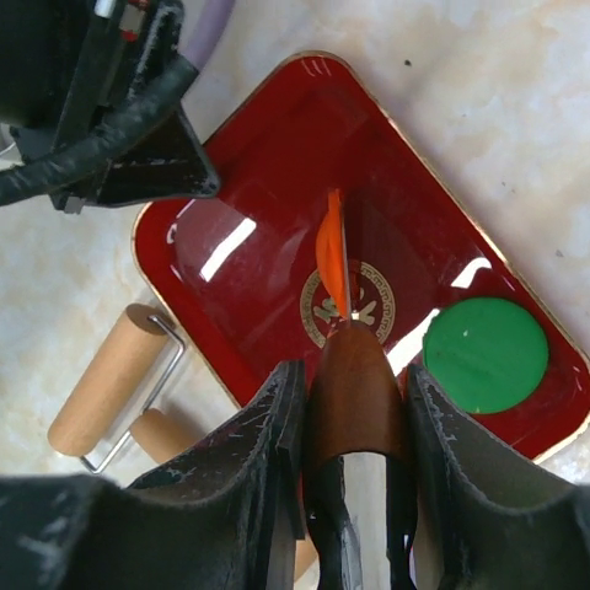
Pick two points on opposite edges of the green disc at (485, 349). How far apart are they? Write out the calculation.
Real size: about 5.9 cm
Edges: (451, 306), (525, 398)
Apparent size = sqrt((525 - 451)^2 + (398 - 306)^2) = 118 px
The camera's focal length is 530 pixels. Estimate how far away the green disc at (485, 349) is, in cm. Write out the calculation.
Depth = focal length * real size / apparent size = 530 * 5.9 / 118 = 26.5 cm
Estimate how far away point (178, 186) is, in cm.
27.7
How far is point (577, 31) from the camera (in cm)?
25.5
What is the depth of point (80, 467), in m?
0.363
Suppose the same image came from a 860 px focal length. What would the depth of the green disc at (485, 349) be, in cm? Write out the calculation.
Depth = focal length * real size / apparent size = 860 * 5.9 / 118 = 43.0 cm
